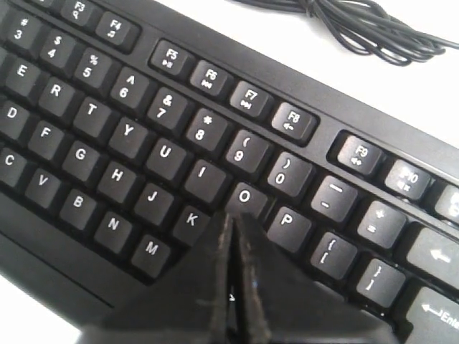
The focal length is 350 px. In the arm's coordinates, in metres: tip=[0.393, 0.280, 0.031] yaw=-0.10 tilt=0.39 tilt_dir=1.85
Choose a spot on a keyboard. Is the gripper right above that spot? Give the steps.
Keyboard: at (145, 123)
Going straight down, the gripper lands at: (240, 241)
Error right in the picture ≈ -0.043 m
Error up in the picture ≈ 0.048 m
Picture right, in the arm's axes = (cos(yaw), sin(yaw)) = (cos(-0.10), sin(-0.10)) = (0.995, -0.100)
Picture up, in the arm's axes = (-sin(yaw), cos(yaw)) = (0.100, 0.995)
Move = error right * picture right + error up * picture up = -0.043 * (0.995, -0.100) + 0.048 * (0.100, 0.995) = (-0.038, 0.052) m
Target = tip + move = (0.393, 0.280) + (-0.038, 0.052) = (0.355, 0.332) m
Length of the move = sqrt((-0.038)^2 + 0.052^2) = 0.064 m
Lined up (within 0.02 m)? 0.064 >= 0.02, so no
